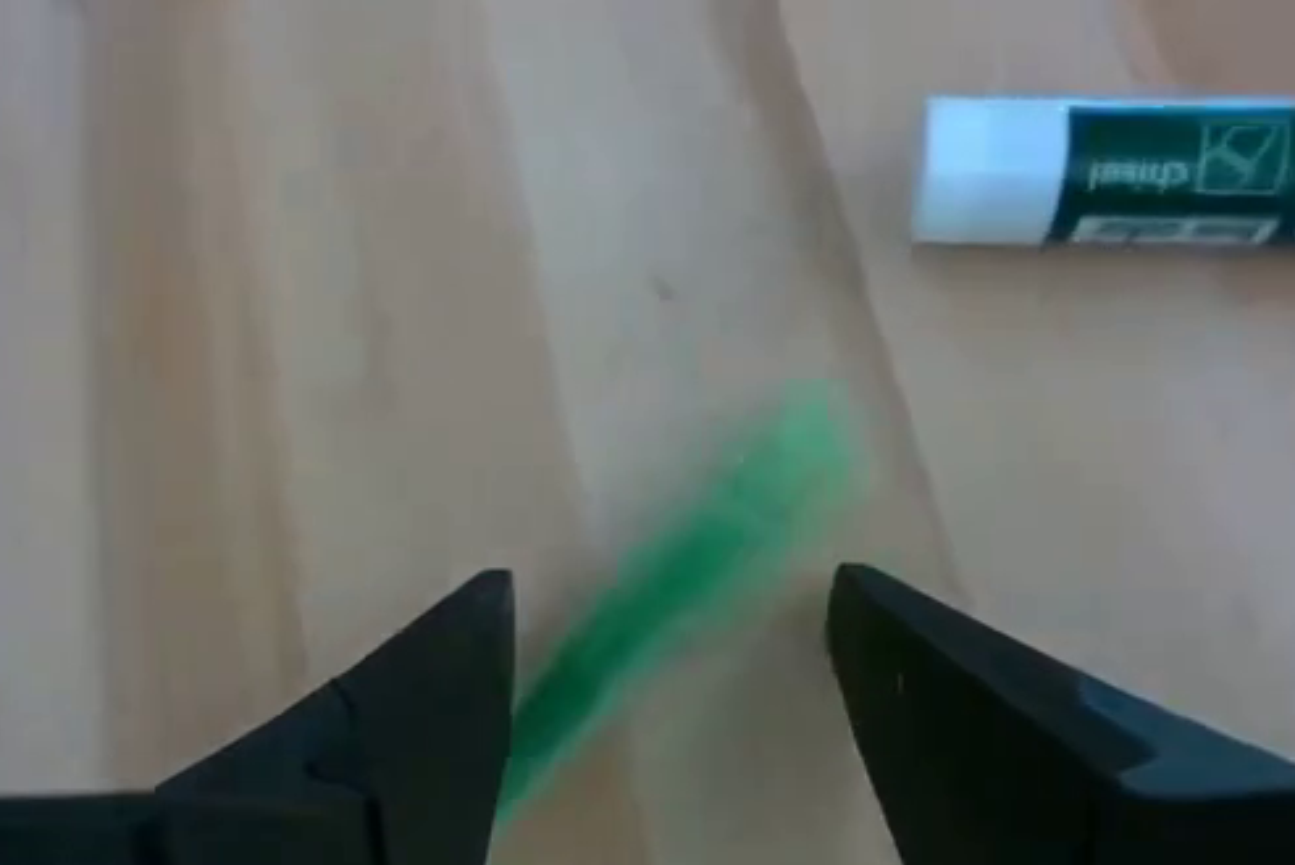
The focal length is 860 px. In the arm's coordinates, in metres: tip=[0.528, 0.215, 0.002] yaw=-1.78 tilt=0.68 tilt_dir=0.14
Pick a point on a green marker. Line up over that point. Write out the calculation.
Green marker: at (665, 584)
Where the gripper would land: (697, 611)
Offset right in the image ~ -0.004 m
Offset up in the image ~ 0.003 m
Image right, in the arm's axes = (cos(yaw), sin(yaw)) = (cos(-1.78), sin(-1.78)) = (-0.208, -0.978)
Image up, in the arm's axes = (-sin(yaw), cos(yaw)) = (0.978, -0.208)
Move = offset right * image right + offset up * image up = -0.004 * (-0.208, -0.978) + 0.003 * (0.978, -0.208) = (0.004, 0.003) m
Target = tip + move = (0.528, 0.215) + (0.004, 0.003) = (0.532, 0.218) m
Distance to move = sqrt(0.004**2 + 0.003**2) = 0.005 m
Lined up to begin with (within 0.02 m)? 0.005 < 0.02, so yes
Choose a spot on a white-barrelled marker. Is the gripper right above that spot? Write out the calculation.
White-barrelled marker: at (1196, 174)
Where the gripper would land: (697, 611)
Offset right in the image ~ 0.061 m
Offset up in the image ~ 0.047 m
Image right, in the arm's axes = (cos(yaw), sin(yaw)) = (cos(-1.78), sin(-1.78)) = (-0.208, -0.978)
Image up, in the arm's axes = (-sin(yaw), cos(yaw)) = (0.978, -0.208)
Move = offset right * image right + offset up * image up = 0.061 * (-0.208, -0.978) + 0.047 * (0.978, -0.208) = (0.033, -0.069) m
Target = tip + move = (0.528, 0.215) + (0.033, -0.069) = (0.561, 0.146) m
Distance to move = sqrt(0.033**2 + (-0.069)**2) = 0.076 m
Lined up (within 0.02 m)? 0.076 >= 0.02, so no
